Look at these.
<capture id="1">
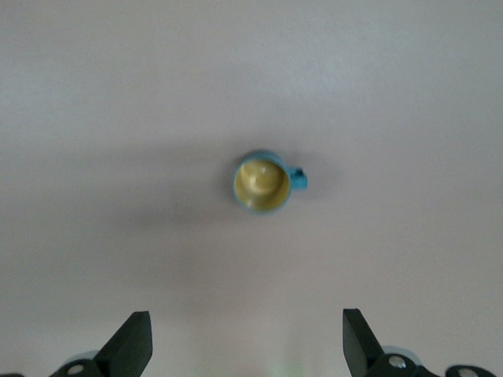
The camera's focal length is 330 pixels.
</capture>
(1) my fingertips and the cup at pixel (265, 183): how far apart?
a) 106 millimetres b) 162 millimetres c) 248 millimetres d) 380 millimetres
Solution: d
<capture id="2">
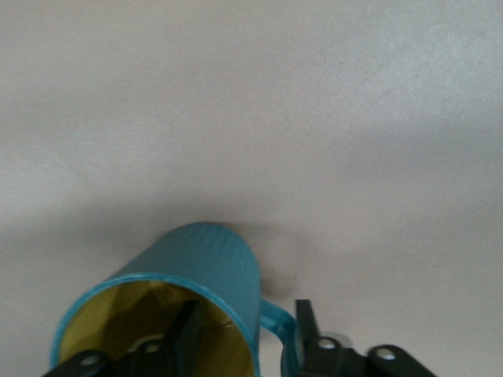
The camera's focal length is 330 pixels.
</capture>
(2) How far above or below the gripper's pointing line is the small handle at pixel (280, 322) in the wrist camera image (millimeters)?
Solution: Down: 10 millimetres
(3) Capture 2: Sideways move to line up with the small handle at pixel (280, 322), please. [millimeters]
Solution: Right: 17 millimetres
